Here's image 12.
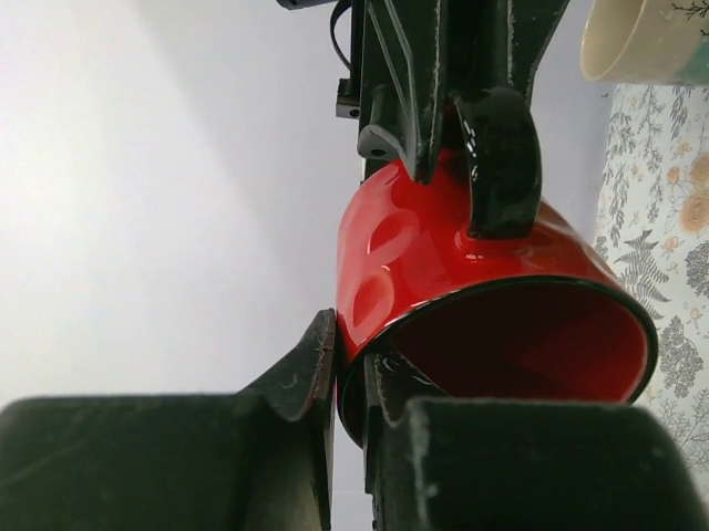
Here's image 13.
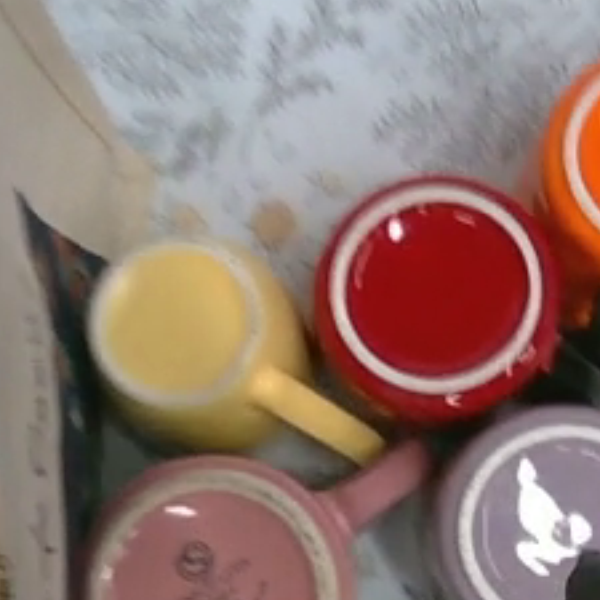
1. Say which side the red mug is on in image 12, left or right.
right
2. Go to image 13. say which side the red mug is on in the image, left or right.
right
